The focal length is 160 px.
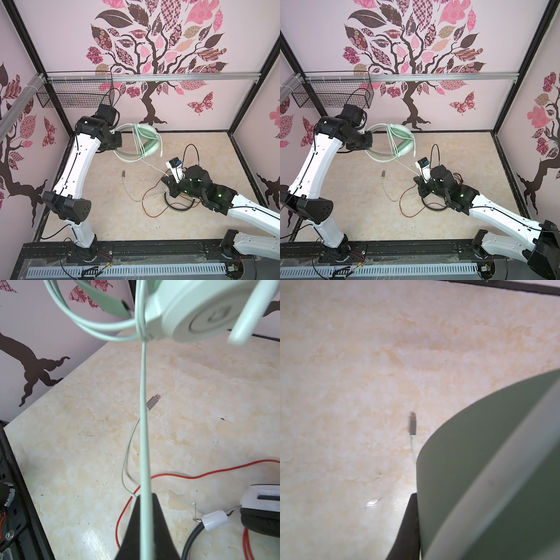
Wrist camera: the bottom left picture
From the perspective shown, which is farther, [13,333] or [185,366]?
[13,333]

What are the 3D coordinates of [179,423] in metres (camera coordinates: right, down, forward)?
(0.094, 0.008, 0.372)

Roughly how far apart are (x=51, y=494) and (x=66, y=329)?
53.0 cm

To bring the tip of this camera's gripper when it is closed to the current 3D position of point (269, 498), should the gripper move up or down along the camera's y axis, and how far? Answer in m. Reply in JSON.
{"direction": "down", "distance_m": 0.044}

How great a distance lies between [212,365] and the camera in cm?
43.5

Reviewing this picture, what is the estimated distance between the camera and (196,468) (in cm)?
31.2

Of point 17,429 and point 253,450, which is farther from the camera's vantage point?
point 17,429

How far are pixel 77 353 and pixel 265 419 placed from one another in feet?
2.232

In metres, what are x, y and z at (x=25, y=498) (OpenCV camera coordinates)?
(-0.265, 0.172, 0.385)

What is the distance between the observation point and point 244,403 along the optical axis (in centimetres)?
35.2

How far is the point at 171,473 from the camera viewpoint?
0.321 metres

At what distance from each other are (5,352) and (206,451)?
2.141 feet

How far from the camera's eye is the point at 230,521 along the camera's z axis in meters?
0.257

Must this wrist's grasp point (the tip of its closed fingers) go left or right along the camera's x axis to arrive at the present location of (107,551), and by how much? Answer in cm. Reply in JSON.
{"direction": "left", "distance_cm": 5.9}

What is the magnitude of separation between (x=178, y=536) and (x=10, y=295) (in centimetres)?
70.9

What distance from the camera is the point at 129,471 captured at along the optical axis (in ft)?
1.144

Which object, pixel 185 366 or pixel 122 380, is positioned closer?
pixel 185 366

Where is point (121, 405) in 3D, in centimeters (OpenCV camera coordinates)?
(-5.2, -4.0, 45.2)

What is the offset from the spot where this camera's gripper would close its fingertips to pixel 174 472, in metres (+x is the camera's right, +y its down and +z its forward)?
(0.067, 0.052, 0.225)

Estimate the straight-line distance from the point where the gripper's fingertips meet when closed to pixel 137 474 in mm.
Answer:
251

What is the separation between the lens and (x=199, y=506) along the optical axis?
0.281 meters

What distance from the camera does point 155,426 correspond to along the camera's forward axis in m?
0.387

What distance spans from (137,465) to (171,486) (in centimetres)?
8.2

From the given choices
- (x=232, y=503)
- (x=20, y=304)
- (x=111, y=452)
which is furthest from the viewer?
(x=20, y=304)

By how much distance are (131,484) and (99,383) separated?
0.331 metres

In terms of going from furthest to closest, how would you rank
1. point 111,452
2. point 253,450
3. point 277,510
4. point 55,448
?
point 55,448 → point 111,452 → point 253,450 → point 277,510

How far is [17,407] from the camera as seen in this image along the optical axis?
61.2cm
